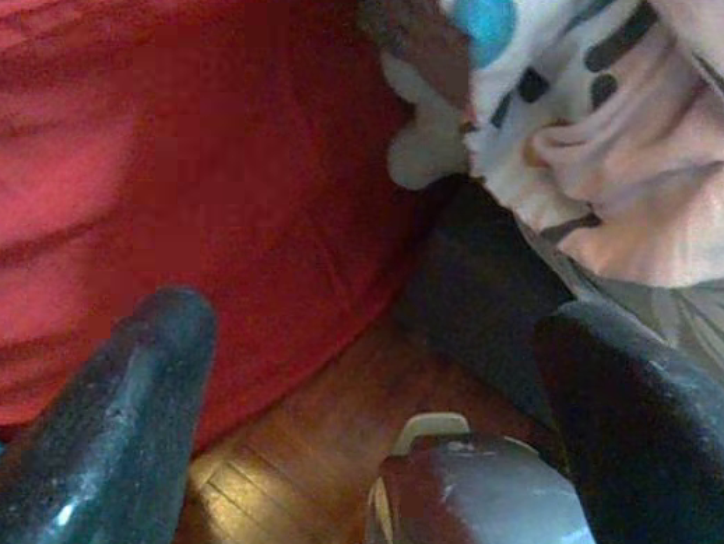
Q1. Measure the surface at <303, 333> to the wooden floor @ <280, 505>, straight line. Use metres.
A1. About 0.170 m.

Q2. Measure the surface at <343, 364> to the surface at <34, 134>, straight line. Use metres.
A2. About 0.414 m.

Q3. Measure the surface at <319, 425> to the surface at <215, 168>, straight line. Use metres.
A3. About 0.314 m.

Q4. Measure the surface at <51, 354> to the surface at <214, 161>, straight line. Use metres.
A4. About 0.139 m.

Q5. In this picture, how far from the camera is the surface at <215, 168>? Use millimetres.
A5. About 326 mm.

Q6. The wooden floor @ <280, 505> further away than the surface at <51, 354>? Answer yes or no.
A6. Yes.

